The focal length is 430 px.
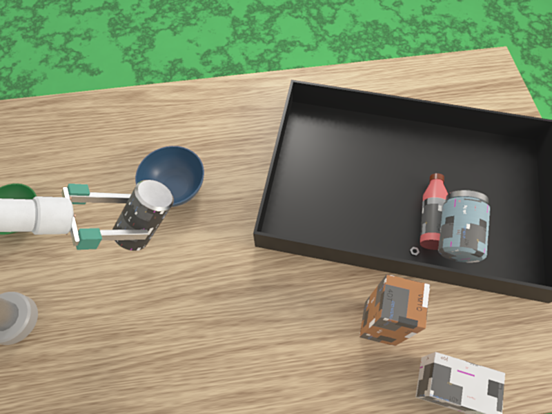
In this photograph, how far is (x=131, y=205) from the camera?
0.691 meters

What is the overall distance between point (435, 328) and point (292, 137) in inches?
20.49

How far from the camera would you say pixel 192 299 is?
2.827 feet

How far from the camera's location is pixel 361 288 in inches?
34.20

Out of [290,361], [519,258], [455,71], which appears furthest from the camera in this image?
[455,71]

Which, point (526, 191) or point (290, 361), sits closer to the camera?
point (290, 361)

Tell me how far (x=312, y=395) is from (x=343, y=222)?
13.84 inches

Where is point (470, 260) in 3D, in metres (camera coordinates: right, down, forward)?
(0.372, 0.102, 0.820)

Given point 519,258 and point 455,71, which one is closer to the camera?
point 519,258

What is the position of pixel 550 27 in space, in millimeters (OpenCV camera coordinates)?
(1357, -889, 2118)

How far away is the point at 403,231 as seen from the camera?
0.918 metres

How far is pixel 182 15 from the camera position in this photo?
2173 millimetres

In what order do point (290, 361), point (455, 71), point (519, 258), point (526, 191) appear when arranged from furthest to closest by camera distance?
point (455, 71) > point (526, 191) > point (519, 258) > point (290, 361)

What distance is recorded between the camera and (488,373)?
28.40 inches

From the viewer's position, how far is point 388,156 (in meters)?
1.001

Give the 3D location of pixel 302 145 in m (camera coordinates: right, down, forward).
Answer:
(0.063, -0.147, 1.016)

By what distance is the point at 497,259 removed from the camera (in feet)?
2.920

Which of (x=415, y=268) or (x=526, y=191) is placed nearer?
(x=415, y=268)

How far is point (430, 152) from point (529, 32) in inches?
62.59

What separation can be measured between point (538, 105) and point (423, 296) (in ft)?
5.466

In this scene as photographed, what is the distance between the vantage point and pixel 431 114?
1.012m

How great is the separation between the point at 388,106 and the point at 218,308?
606mm

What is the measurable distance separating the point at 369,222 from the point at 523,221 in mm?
333
